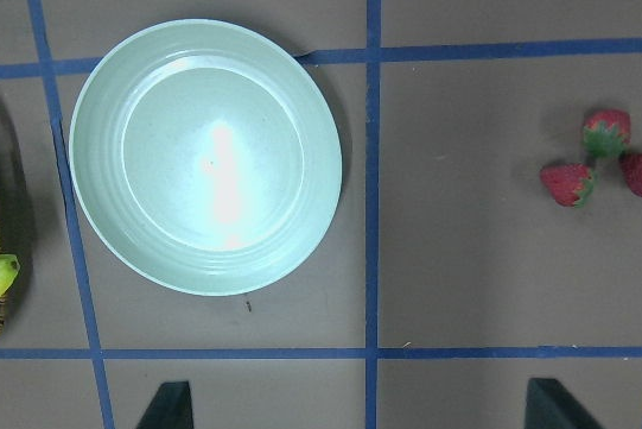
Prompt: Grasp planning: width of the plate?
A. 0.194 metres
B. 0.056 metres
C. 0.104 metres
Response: A.

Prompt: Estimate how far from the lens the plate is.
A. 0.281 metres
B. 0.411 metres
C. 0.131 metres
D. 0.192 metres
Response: B.

